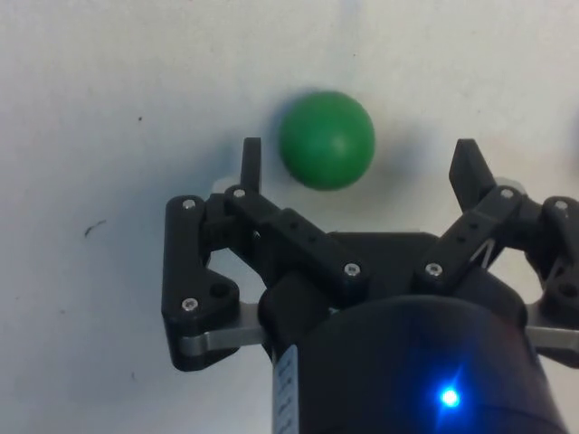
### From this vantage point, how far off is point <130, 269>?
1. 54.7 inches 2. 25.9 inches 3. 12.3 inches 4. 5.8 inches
3.

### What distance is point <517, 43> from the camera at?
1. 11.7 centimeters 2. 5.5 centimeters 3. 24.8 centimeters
3.

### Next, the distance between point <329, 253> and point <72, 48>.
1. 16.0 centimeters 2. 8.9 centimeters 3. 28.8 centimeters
1.

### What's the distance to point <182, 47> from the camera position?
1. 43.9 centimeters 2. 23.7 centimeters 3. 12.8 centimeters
2.

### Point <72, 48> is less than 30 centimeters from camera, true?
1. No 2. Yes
2.

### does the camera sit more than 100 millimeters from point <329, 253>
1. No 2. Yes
2.

